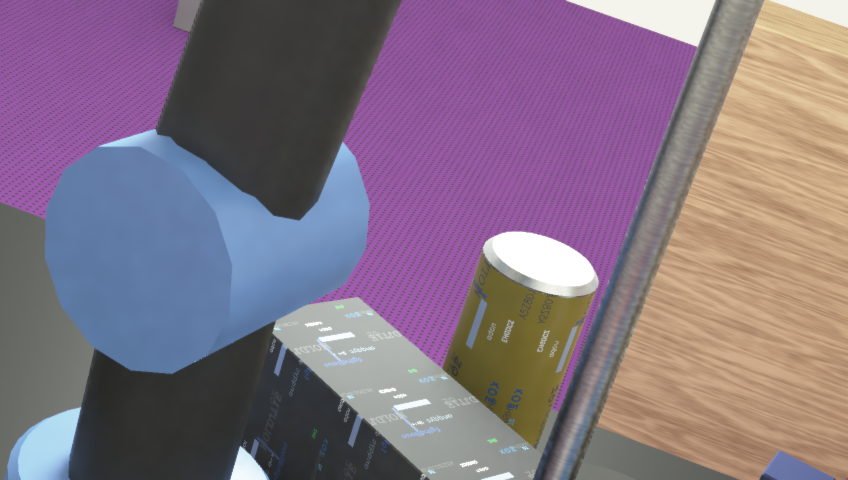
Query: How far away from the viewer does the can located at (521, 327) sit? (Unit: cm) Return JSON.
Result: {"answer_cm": 88.1}
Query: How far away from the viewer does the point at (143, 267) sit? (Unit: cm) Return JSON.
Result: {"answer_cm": 66.8}
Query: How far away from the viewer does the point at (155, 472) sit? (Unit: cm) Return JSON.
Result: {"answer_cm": 72.4}
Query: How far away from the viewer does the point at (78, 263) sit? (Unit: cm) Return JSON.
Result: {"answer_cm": 68.5}
